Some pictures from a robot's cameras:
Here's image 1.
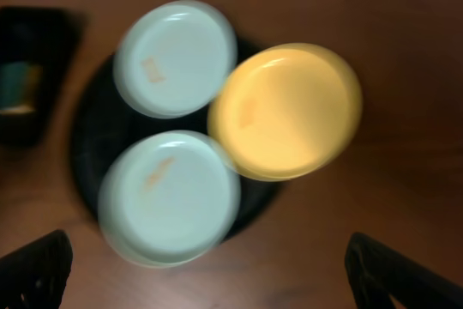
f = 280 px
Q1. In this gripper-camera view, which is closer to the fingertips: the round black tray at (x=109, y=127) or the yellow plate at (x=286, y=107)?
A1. yellow plate

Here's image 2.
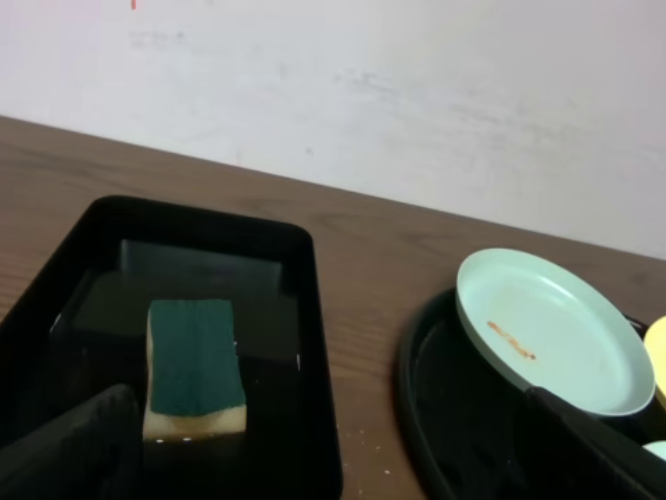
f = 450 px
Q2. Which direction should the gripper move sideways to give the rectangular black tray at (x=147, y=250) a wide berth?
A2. right

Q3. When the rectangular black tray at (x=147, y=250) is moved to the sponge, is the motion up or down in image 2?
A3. down

